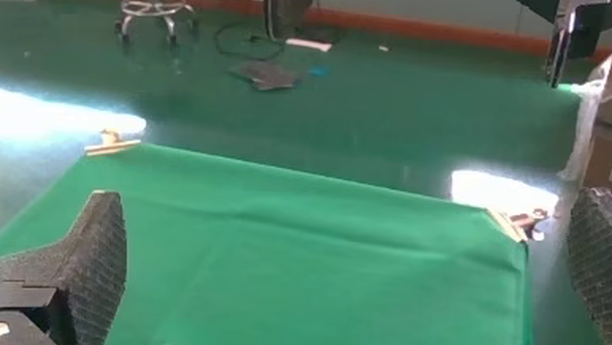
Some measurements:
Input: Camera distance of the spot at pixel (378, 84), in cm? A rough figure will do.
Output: 290 centimeters.
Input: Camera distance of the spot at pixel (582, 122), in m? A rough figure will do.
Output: 2.12 meters.
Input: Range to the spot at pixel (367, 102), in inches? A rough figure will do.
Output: 109 inches.
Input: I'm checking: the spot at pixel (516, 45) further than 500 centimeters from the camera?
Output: No.
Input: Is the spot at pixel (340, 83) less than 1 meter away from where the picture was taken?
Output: No.
